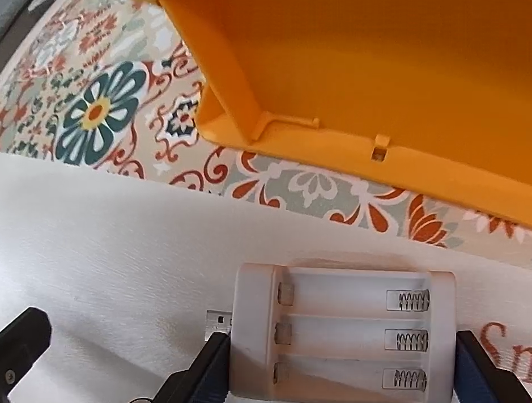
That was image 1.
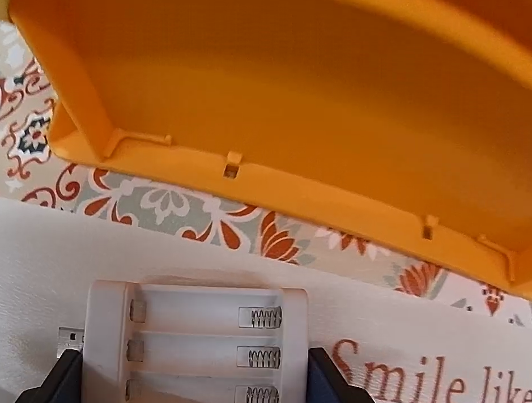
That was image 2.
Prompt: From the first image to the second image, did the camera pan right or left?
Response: right

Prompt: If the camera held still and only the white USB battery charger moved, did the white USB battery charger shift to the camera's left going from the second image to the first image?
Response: no

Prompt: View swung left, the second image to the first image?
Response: yes

